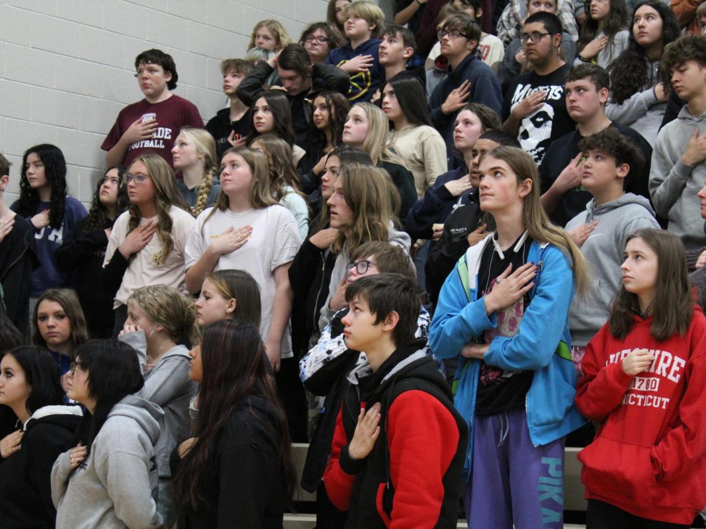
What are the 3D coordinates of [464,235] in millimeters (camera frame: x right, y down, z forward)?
(518, -133, 9247)

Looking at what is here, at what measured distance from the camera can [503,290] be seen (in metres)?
6.85

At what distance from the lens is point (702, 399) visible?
6.26 meters

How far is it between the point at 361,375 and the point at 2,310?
153 inches

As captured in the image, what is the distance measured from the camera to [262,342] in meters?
7.32

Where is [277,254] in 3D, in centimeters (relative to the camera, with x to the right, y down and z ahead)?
(-38, -5, 1005)

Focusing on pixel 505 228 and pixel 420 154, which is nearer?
pixel 505 228

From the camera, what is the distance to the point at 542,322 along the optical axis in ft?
21.8

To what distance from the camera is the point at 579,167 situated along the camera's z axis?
951cm

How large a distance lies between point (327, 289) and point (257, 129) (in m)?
4.17

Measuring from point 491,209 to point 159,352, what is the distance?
2390 mm

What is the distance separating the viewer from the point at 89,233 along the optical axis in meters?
12.2

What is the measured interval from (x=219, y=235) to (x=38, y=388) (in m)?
1.82

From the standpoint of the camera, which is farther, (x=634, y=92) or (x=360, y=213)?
(x=634, y=92)

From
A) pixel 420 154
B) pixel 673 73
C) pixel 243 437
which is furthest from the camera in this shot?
pixel 420 154

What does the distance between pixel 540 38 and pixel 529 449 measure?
648 cm

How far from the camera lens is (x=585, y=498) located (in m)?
7.38

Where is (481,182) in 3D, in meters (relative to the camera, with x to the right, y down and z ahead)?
(0.47, -0.30, 7.27)

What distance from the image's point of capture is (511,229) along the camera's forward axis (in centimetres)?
728

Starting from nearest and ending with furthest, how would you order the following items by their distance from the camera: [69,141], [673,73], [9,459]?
[9,459], [673,73], [69,141]

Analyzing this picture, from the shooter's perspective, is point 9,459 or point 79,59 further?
point 79,59

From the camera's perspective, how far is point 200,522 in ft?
22.3

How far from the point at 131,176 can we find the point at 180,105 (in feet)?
12.5
